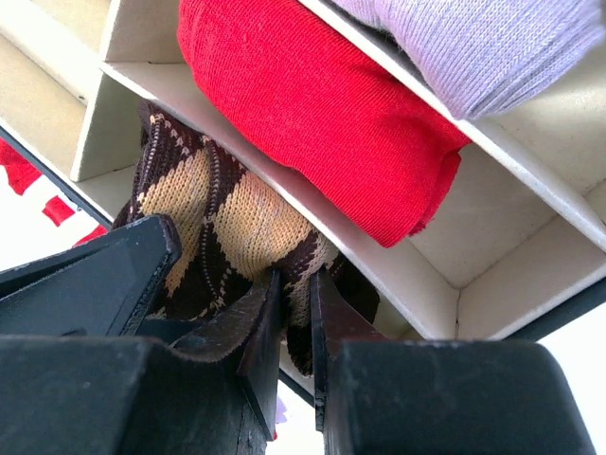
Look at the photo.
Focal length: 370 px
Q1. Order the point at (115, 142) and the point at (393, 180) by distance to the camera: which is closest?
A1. the point at (393, 180)

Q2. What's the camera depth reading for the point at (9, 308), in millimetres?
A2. 101 mm

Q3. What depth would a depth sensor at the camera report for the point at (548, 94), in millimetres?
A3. 121 mm

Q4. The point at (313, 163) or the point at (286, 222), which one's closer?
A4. the point at (313, 163)

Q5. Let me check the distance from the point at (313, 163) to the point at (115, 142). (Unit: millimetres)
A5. 106 mm

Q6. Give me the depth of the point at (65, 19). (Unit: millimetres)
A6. 133 mm

